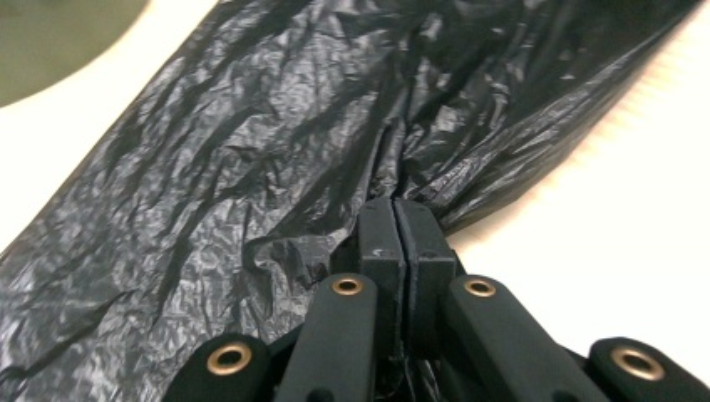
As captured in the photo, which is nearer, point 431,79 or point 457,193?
point 457,193

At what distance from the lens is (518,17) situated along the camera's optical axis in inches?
5.87

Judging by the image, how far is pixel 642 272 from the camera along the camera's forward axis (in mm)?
110

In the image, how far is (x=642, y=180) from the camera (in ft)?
0.406

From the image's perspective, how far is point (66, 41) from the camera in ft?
0.485

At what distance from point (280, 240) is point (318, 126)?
0.047 m

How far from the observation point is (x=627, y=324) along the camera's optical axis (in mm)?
104

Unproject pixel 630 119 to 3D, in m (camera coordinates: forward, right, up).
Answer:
(0.123, 0.094, 0.028)

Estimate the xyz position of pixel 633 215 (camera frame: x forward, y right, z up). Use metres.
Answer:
(0.118, 0.091, -0.005)

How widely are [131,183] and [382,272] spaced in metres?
0.085

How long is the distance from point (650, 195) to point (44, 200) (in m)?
0.208

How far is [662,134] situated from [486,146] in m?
0.073

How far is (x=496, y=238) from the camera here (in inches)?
4.05

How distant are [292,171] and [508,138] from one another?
0.228ft

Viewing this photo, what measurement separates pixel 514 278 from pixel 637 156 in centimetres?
6.8

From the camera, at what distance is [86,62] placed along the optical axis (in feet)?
0.514

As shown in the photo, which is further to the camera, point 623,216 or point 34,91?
point 34,91

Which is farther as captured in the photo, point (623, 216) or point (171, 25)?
point (171, 25)

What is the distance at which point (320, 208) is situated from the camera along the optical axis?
0.108 metres

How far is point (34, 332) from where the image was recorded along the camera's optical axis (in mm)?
89

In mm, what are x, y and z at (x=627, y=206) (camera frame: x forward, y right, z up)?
(120, 90, -2)
